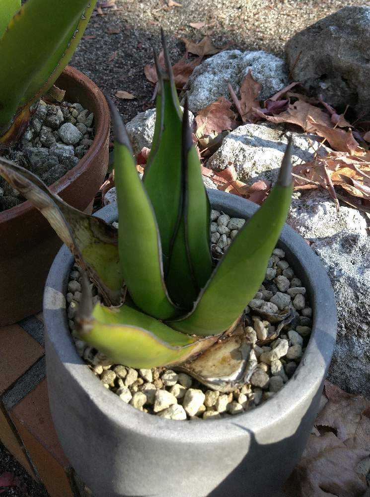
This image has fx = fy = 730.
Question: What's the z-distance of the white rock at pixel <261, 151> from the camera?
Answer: ~85.0 cm

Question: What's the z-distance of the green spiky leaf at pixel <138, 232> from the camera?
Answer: ~46.2 cm

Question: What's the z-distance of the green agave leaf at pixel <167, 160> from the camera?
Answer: ~51.9 cm

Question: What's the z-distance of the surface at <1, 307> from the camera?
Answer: ~72.1 cm

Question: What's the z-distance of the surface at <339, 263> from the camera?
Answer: ~72.5 cm

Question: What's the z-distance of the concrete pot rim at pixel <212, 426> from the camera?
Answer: ~50.0 cm

